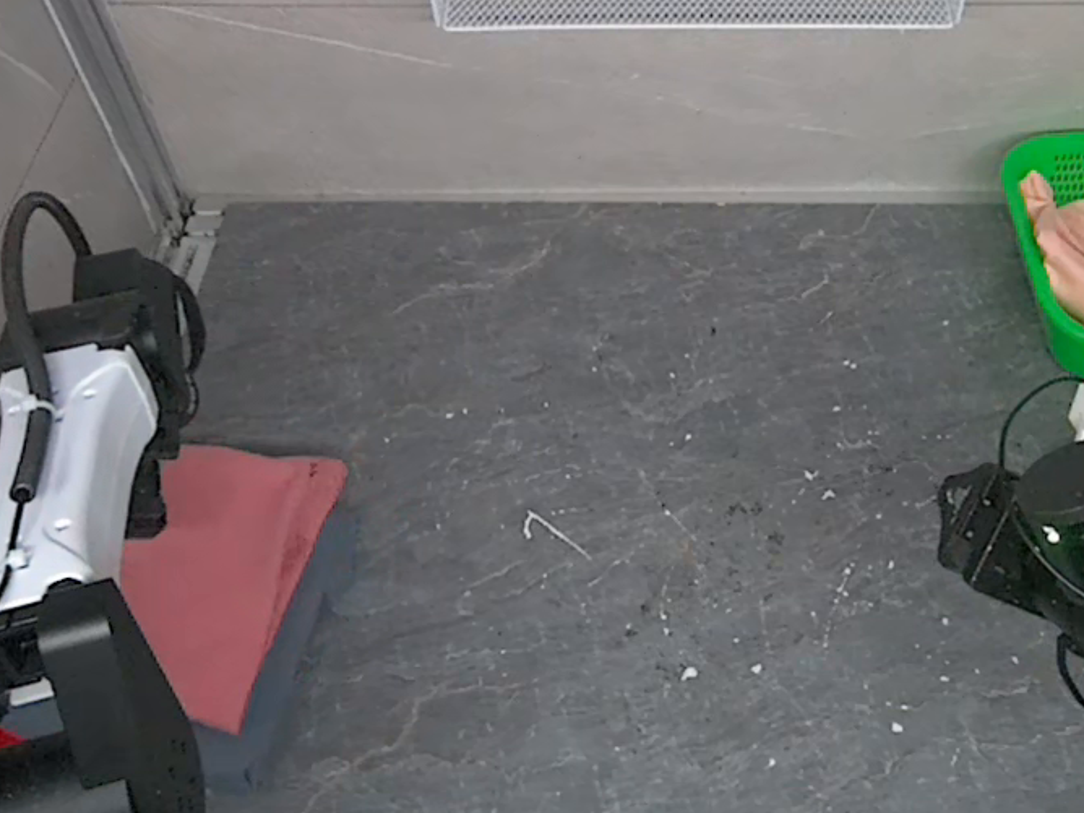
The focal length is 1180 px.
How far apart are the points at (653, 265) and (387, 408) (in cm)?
29.4
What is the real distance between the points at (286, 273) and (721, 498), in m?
0.496
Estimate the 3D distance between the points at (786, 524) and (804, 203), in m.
0.375
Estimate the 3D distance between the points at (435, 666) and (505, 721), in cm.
7.2
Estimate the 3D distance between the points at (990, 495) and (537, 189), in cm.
71.6
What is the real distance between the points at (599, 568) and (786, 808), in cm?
23.7
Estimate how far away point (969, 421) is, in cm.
105.8
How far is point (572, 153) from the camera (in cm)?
122.7
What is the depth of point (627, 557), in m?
0.973
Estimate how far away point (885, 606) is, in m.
0.946
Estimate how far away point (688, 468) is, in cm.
102.9
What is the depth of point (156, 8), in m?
1.088
